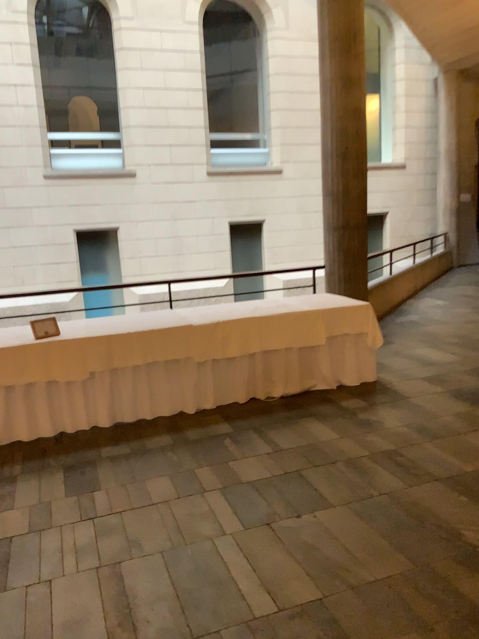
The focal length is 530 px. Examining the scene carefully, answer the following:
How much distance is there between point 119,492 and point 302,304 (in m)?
2.39

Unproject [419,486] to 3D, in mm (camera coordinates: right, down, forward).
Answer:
(1014, 977, 2992)

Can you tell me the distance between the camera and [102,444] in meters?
3.84

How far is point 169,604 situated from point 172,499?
2.78ft

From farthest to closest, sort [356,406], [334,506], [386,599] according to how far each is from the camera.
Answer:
1. [356,406]
2. [334,506]
3. [386,599]

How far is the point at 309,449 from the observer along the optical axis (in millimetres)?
3559

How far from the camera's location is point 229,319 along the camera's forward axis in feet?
14.5

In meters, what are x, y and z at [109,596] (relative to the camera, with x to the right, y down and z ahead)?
(-0.54, 1.20, 2.25)

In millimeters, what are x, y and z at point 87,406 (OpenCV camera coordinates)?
(-1173, 732, 4137)

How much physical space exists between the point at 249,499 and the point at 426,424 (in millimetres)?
1588

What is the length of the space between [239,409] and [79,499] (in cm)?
162

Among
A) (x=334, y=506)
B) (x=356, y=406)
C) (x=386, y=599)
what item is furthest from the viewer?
(x=356, y=406)

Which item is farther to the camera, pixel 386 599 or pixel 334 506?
pixel 334 506

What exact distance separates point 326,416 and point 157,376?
138cm

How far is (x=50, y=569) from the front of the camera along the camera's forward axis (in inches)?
96.8

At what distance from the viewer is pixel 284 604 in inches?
84.6

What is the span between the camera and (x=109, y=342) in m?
4.12

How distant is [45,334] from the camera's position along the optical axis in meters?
4.30

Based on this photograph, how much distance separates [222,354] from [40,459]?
5.23ft

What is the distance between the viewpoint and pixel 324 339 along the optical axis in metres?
4.73

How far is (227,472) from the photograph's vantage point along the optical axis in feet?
10.9

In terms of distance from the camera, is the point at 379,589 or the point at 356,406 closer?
the point at 379,589
